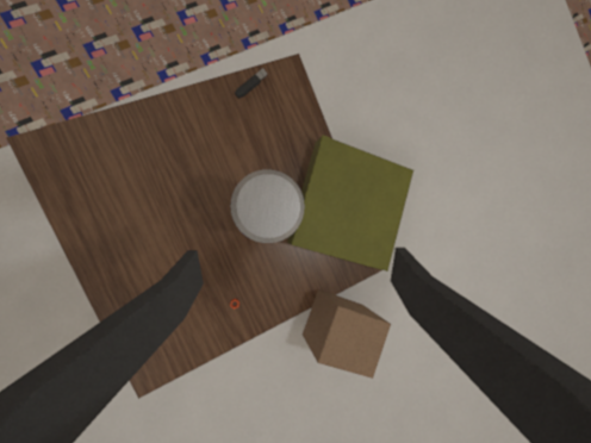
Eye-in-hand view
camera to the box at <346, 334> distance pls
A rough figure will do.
approx. 264 mm

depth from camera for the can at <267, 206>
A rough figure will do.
approx. 180 mm

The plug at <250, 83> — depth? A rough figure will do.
approx. 299 mm

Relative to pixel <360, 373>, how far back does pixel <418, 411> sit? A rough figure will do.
approx. 95 mm

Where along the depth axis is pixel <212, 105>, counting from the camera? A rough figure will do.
approx. 299 mm

